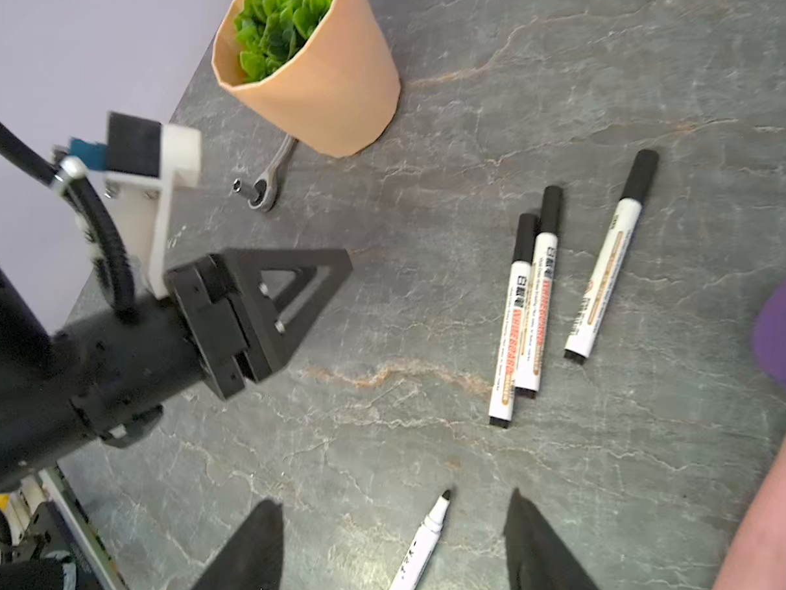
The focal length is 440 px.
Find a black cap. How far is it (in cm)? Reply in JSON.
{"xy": [639, 182], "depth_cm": 27.9}
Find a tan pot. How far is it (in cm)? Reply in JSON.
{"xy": [331, 96], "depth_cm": 35.1}
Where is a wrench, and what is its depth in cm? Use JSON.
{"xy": [262, 193], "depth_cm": 45.7}
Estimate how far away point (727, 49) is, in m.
0.288
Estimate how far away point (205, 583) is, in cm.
6.8
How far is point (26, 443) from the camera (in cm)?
18.6
